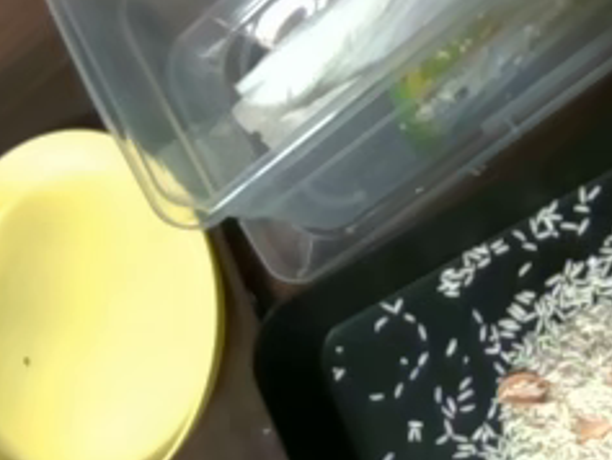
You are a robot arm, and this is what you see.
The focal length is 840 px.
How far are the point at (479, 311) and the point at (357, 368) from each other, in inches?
2.3 inches
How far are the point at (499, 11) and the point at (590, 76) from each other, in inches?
1.9 inches
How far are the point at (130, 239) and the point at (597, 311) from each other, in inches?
8.8 inches
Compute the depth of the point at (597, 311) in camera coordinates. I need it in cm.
30.6 centimeters
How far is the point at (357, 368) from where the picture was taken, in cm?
35.1 centimeters
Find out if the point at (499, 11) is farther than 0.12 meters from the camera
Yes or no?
yes
